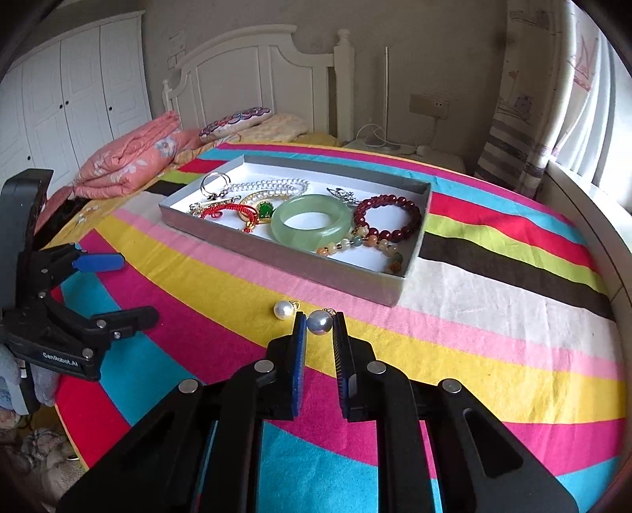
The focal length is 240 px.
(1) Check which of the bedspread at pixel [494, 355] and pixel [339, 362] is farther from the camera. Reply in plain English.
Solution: I think the bedspread at pixel [494, 355].
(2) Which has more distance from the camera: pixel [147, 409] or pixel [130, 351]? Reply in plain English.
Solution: My answer is pixel [130, 351].
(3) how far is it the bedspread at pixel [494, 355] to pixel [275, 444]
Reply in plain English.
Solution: Close to 15.6 centimeters.
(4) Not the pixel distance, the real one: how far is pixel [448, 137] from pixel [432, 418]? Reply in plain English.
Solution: About 114.6 centimeters apart.
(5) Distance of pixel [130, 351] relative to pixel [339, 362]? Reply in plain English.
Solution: They're about 17.4 centimeters apart.
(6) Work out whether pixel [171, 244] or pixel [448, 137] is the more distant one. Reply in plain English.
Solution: Pixel [448, 137] is further.
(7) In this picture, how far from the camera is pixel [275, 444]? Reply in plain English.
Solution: Around 10.5 centimeters.
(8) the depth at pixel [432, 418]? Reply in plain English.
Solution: It's 6.0 centimeters away.
